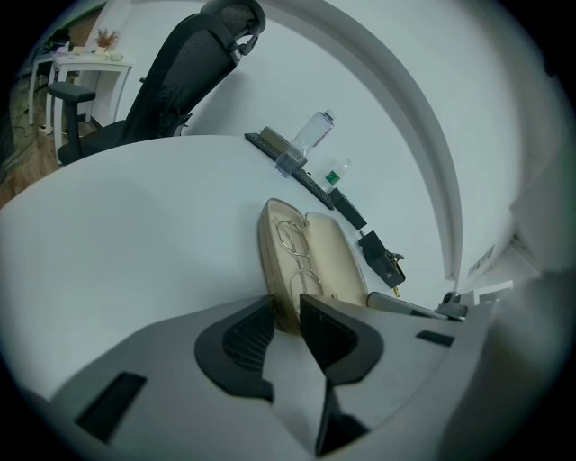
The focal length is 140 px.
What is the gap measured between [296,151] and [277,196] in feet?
0.570

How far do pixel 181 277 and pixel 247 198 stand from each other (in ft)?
0.472

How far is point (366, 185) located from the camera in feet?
2.406

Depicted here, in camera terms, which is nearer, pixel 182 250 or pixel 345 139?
pixel 182 250

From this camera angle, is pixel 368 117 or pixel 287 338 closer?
pixel 287 338

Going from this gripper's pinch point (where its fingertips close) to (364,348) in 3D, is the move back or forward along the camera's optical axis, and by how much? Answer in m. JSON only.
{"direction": "back", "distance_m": 0.068}

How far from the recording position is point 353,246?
45.5cm

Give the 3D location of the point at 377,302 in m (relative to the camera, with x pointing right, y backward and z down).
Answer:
(0.113, -0.142, 0.091)

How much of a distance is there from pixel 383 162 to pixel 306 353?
910 mm

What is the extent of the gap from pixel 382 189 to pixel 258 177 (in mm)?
805

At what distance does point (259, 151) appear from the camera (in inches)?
16.20

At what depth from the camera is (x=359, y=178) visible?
71.6 cm

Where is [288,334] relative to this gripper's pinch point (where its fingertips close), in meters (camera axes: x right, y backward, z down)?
(-0.008, -0.008, 0.053)

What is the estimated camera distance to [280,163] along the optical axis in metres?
0.371

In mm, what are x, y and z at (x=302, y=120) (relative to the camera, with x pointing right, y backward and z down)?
(74, -576, -556)

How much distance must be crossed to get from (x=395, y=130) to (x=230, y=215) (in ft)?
3.018

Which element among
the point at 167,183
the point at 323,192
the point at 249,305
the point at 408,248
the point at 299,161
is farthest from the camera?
the point at 408,248

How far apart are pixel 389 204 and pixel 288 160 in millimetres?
794

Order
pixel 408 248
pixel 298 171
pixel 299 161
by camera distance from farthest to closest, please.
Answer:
pixel 408 248
pixel 298 171
pixel 299 161

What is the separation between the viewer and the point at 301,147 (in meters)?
0.342

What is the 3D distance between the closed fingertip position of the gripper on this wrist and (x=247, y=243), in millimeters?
74

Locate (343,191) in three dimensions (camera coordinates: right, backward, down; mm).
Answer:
(332, -770, -233)

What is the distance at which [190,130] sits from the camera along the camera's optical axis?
599 millimetres

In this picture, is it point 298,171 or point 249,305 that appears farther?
point 298,171

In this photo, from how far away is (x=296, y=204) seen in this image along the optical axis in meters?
0.321

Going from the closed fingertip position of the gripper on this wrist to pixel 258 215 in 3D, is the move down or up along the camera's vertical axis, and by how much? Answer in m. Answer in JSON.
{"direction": "up", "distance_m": 0.074}

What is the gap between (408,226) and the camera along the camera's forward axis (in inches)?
33.51
